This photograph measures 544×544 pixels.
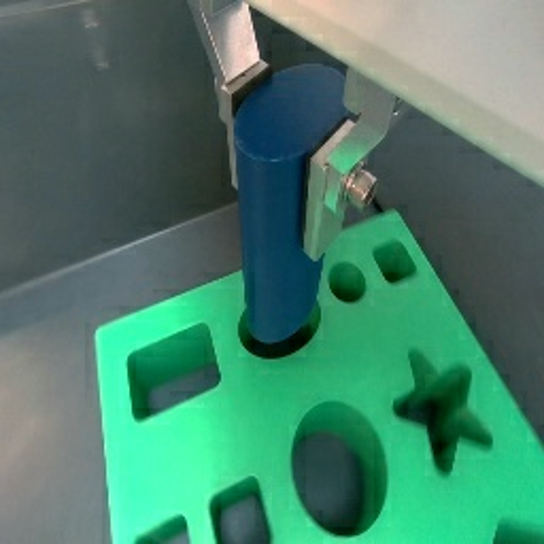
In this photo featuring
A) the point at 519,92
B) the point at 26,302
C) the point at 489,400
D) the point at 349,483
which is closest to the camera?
the point at 519,92

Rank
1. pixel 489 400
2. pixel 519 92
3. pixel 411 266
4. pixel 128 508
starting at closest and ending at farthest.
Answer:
pixel 519 92, pixel 128 508, pixel 489 400, pixel 411 266

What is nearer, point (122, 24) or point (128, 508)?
point (128, 508)

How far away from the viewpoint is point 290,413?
0.640ft

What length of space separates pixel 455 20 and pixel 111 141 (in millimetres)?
259

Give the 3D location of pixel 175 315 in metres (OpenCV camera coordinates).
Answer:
(-0.060, 0.022, 0.221)

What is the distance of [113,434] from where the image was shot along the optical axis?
18.7 cm

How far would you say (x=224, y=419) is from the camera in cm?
19.2

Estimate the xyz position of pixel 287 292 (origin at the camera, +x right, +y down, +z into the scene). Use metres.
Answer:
(0.010, 0.007, 0.156)

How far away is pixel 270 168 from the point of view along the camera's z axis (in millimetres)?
112

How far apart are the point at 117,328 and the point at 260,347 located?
0.100 meters

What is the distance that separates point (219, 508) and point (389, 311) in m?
0.145

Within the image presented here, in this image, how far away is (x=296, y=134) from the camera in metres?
0.116

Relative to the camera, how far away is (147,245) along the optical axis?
1.011 ft

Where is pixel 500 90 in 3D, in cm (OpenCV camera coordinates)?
(4.5, -2.6, 6.2)

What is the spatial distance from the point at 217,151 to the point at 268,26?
3.50 inches

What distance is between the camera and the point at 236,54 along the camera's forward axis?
123 millimetres

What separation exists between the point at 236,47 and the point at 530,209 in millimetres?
243

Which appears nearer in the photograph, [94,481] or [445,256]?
[94,481]

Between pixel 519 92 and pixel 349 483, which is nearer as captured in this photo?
pixel 519 92

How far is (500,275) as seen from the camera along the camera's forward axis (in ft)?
0.835

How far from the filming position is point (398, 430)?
0.192m

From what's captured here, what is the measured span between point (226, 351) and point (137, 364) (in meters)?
0.061
